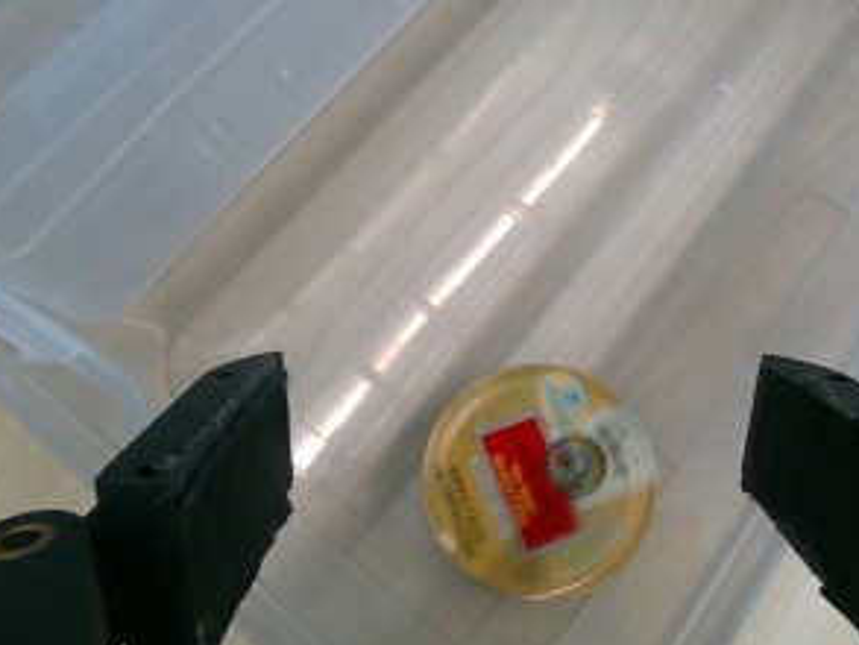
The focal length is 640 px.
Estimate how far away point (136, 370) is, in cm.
23.6
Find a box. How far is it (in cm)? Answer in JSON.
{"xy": [426, 194], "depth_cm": 25.4}
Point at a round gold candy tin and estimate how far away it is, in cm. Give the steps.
Position in the image: (537, 458)
Edges: (539, 367), (539, 599)
Size in the image = 599 − 367 = 232 px
True size ≈ 7.5 cm
Depth = focal length × true size ÷ size in the image = 640 × 7.5 ÷ 232 = 20.7 cm
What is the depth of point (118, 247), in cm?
25.2
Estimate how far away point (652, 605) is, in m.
0.205
